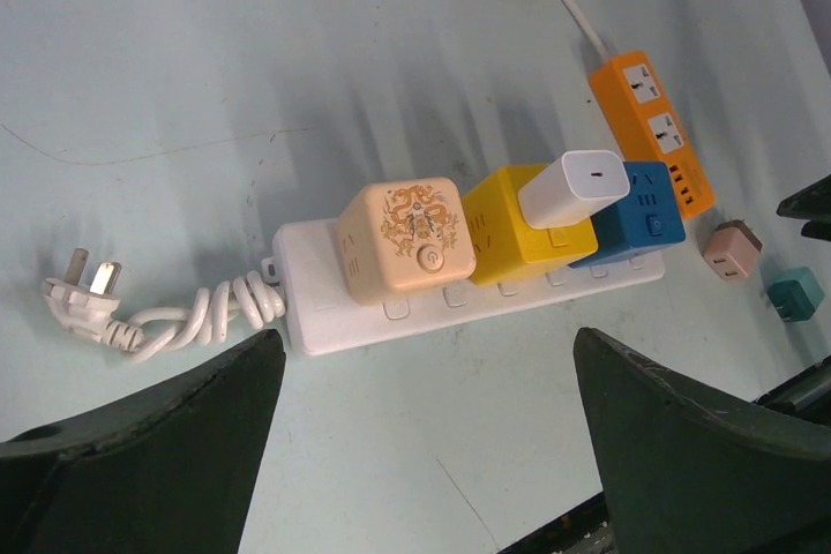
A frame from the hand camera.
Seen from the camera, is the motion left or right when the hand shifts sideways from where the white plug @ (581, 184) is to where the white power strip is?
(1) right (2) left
(2) left
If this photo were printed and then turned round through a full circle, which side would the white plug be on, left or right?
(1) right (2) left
(1) right
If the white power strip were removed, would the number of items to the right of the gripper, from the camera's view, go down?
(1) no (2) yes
(1) no
